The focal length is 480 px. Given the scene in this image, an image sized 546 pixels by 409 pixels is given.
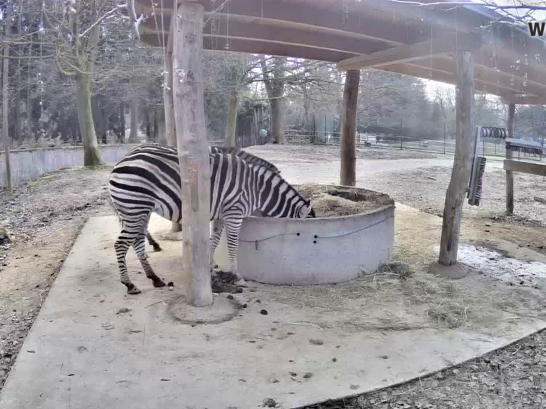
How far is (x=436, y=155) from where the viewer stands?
64.1ft

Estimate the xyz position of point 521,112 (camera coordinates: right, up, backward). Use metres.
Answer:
(5.73, 2.13, -11.24)

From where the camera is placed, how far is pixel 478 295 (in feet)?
16.6

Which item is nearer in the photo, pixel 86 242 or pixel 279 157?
pixel 86 242

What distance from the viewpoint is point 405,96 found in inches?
929

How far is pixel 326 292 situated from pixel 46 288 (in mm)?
3124

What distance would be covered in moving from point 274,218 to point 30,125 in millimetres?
24964

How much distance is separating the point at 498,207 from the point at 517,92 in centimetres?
269

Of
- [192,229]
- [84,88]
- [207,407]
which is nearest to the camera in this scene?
[207,407]

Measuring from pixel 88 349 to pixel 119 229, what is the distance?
4112 mm

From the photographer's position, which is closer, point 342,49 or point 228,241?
point 228,241

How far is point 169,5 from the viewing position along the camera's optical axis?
4678mm

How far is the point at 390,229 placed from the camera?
232 inches

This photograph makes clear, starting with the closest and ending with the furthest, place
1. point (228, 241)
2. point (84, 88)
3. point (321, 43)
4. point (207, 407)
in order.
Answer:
point (207, 407)
point (228, 241)
point (321, 43)
point (84, 88)

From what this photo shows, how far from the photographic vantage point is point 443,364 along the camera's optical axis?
3540 mm

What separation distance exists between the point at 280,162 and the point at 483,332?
514 inches

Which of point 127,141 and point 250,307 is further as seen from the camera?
point 127,141

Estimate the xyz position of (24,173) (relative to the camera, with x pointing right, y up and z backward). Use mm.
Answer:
(-7948, 991, -15258)

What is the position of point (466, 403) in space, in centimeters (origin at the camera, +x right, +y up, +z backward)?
(123, -127, -309)

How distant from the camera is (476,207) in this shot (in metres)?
10.5

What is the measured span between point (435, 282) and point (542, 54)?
3.05 m

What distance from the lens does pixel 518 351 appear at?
378cm

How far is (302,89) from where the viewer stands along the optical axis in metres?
18.8
